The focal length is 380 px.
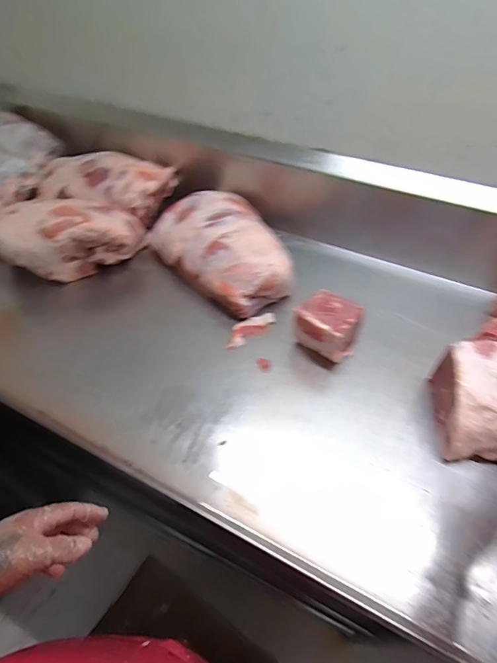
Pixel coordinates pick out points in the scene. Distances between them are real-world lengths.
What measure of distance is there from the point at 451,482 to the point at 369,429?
0.133 metres

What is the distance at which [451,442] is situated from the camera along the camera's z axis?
0.565 m

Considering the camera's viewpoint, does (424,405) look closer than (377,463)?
No

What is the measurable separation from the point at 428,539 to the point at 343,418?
198 mm

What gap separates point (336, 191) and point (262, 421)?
60.0 cm

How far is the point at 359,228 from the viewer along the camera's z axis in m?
0.961

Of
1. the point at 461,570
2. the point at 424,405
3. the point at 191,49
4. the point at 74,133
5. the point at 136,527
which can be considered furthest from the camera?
the point at 136,527

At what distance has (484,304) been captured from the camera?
810 millimetres

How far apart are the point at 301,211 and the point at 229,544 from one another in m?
1.037

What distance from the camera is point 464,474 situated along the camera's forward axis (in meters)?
0.571

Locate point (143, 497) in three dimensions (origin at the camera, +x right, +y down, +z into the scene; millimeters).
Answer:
(-359, 563, 1303)

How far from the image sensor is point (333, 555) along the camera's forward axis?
514 millimetres

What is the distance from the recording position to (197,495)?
56.1 cm

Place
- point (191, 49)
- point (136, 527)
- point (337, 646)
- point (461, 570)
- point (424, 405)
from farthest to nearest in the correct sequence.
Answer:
point (136, 527) → point (337, 646) → point (191, 49) → point (424, 405) → point (461, 570)

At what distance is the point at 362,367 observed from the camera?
705mm

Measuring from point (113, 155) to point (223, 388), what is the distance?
0.690m

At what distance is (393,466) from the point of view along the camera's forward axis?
0.584 m

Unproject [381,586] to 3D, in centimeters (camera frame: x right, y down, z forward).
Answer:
(17.0, 32.6, 48.9)

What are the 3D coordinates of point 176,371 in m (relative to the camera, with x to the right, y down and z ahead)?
(-0.132, 0.073, 0.699)

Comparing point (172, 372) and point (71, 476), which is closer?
point (172, 372)

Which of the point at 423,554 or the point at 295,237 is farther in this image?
the point at 295,237

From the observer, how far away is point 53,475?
1.267 meters

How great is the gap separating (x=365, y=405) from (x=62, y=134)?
1110mm
